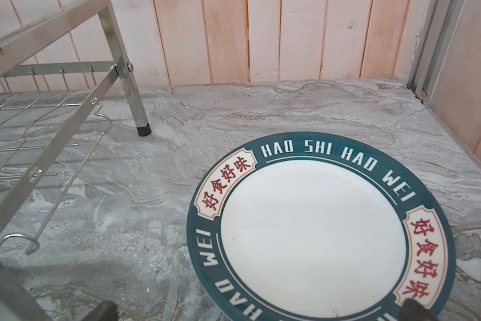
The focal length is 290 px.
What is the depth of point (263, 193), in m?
0.269
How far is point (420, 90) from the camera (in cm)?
45.8
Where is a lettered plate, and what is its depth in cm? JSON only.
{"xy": [321, 239], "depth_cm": 23.1}
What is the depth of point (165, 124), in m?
0.377
